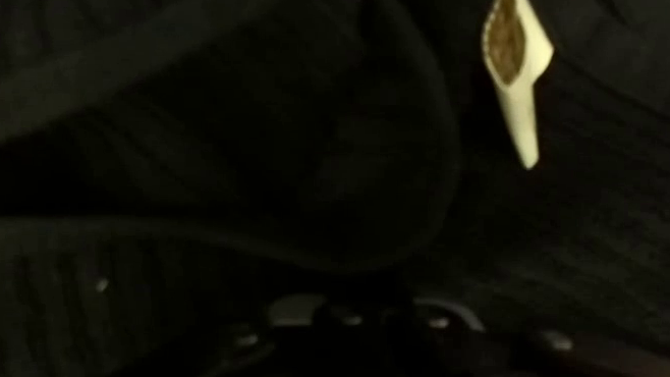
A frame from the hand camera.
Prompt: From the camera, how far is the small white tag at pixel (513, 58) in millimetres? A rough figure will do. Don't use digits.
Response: one hundred fifty-eight millimetres

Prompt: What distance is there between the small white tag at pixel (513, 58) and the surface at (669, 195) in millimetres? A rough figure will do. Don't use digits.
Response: forty-three millimetres

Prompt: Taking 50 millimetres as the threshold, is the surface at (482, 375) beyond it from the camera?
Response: yes

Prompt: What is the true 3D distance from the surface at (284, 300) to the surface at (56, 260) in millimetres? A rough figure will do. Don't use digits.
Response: forty-two millimetres

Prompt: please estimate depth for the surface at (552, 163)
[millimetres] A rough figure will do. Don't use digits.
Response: one hundred sixty-three millimetres

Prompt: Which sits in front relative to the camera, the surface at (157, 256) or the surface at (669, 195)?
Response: the surface at (157, 256)

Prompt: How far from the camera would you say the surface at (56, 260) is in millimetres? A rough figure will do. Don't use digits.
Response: one hundred twenty-eight millimetres

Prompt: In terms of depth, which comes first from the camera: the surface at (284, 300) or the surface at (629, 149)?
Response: the surface at (284, 300)

